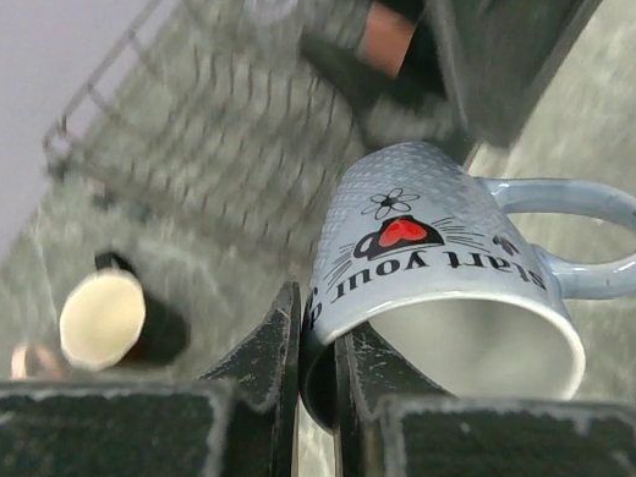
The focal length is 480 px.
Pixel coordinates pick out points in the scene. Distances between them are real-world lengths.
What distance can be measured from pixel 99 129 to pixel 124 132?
38 mm

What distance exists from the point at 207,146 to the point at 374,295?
541 mm

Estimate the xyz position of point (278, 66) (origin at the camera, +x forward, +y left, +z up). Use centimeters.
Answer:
(63.0, 5.2, 22.6)

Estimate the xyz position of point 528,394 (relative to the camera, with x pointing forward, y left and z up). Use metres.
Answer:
(0.129, -0.057, -0.042)

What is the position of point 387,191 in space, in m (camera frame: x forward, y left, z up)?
(0.131, -0.019, 0.013)

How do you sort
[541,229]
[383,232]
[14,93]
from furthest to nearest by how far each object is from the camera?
1. [14,93]
2. [541,229]
3. [383,232]

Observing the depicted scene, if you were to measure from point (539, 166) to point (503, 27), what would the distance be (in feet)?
1.39

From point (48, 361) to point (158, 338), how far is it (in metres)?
0.18

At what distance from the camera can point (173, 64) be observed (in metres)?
0.67

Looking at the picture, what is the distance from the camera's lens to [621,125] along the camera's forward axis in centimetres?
49.9

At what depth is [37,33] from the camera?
541 millimetres

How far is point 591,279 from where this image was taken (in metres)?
0.12

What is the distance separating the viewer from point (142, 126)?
2.099 ft

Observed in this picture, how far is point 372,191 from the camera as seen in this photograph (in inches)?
5.29

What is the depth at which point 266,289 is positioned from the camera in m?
0.52

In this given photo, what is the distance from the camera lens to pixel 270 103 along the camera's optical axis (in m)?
0.61

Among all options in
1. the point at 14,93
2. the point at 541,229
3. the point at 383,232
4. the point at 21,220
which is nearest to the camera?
the point at 383,232

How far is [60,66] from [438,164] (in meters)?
0.59

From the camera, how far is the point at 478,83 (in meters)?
0.12

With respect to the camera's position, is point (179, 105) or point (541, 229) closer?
point (541, 229)

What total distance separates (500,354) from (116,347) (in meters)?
0.35

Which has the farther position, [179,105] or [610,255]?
[179,105]

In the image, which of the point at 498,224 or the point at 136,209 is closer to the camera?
the point at 498,224
